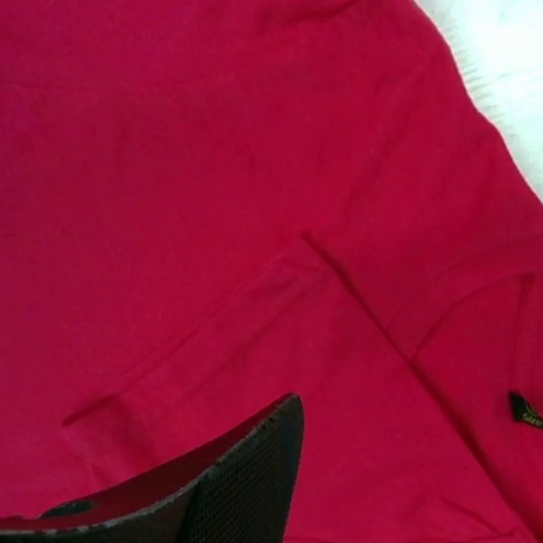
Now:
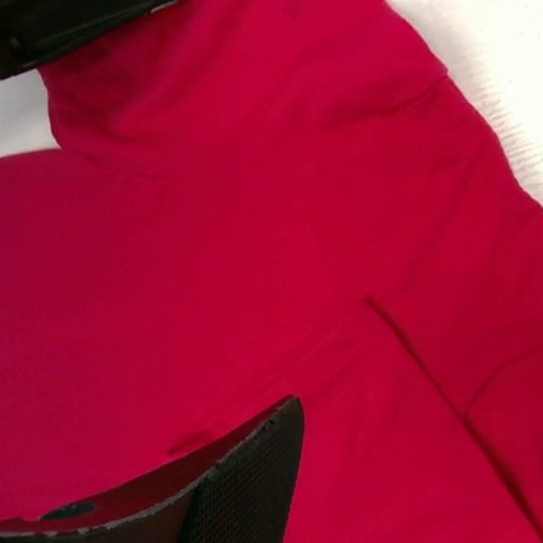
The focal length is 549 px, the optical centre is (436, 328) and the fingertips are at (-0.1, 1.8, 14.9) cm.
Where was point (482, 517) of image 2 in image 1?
[434, 469]
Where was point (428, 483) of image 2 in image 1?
[374, 437]
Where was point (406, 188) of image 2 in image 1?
[347, 105]
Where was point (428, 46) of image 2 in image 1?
out of view
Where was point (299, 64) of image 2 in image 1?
out of view
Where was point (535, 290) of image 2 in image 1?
[490, 222]
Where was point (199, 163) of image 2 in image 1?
[94, 73]
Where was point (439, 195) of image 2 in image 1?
[385, 114]
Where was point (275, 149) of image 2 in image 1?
[190, 58]
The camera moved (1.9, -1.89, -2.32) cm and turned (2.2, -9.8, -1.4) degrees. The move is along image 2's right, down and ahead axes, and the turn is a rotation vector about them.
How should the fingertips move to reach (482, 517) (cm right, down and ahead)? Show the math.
In image 1: (434, 469)
Lens distortion: small
Corrected for the turn = (434, 469) rotated by (-2.2, 9.8, 1.4) degrees = (525, 495)
Parallax in x = 525 − 482 = 43 px
Pixels from centre = 525 − 436 = 89 px
Depth = (focal length × move right − pixels from centre × move ahead) / parallax = (549 × 1.9 − 89 × (-2.32)) / 43 = (1043.1 − (-206.48)) / 43 = 1249.58 / 43 = 29.1 cm
Right of the camera = (x − centre x) × depth / focal length = (482 − 436) × 29.1 / 549 = 2.4 cm
Down from the camera = (y − centre y) × depth / focal length = (517 − 328) × 29.1 / 549 = 10.0 cm
From the fingertips = (right, down, depth) − fingertips = (2.4, 10.0, 29.1) − (-0.1, 1.8, 14.9) = (2.5, 8.2, 14.2) cm
Between the fingers? no
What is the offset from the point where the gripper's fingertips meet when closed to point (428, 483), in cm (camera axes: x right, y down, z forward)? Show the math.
In image 1: (374, 437)
Lens distortion: small
Corrected for the turn = (374, 437) rotated by (-2.2, 9.8, 1.4) degrees = (465, 458)
Parallax in x = 465 − 428 = 37 px
Pixels from centre = 465 − 436 = 29 px
Depth = (focal length × move right − pixels from centre × move ahead) / parallax = (549 × 1.9 − 29 × (-2.32)) / 37 = (1043.1 − (-67.28)) / 37 = 1110.38 / 37 = 30.0 cm
Right of the camera = (x − centre x) × depth / focal length = (428 − 436) × 30.0 / 549 = -0.4 cm
Down from the camera = (y − centre y) × depth / focal length = (483 − 328) × 30.0 / 549 = 8.5 cm
From the fingertips = (right, down, depth) − fingertips = (-0.4, 8.5, 30.0) − (-0.1, 1.8, 14.9) = (-0.3, 6.7, 15.1) cm
Between the fingers? no
